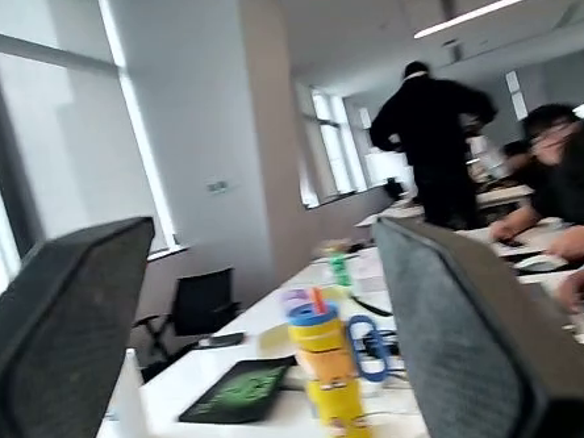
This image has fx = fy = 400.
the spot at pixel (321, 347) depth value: 58 cm
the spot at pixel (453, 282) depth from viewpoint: 7 cm
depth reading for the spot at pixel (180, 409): 85 cm
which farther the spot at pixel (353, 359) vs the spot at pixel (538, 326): the spot at pixel (353, 359)
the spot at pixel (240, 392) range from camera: 86 cm
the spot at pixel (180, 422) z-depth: 79 cm
